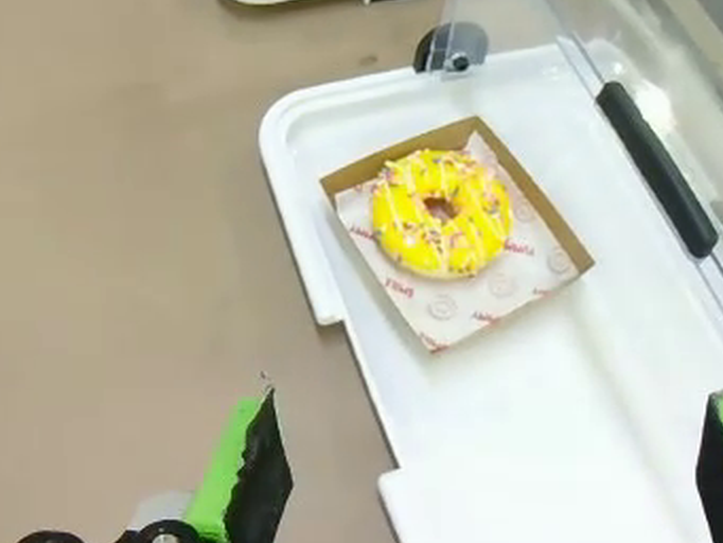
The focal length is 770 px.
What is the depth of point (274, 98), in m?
0.571
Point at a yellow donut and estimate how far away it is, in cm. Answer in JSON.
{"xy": [435, 183], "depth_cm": 51.1}
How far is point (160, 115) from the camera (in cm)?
54.5
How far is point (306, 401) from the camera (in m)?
0.448
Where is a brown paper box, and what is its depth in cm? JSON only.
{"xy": [448, 136], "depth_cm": 54.0}
